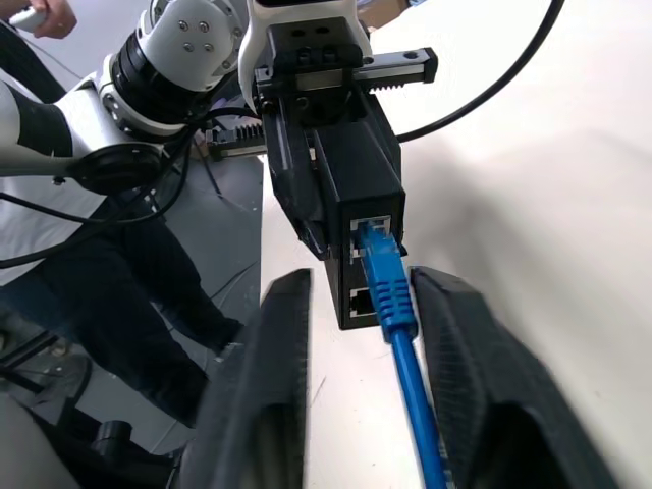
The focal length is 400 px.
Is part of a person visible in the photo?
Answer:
Yes, on the left.
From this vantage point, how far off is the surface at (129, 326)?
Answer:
0.762 m.
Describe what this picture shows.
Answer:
A robot arm's gripper holds a black box with a blue cable plugged into it above a white surface, while dark gripper fingers reach in from the bottom and a person is partly visible on the left.
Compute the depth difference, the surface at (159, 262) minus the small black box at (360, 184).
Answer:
0.762 m.
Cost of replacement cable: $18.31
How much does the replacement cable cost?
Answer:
$18.31
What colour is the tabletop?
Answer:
The tabletop is white.
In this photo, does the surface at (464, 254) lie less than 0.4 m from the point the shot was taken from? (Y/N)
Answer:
Y.
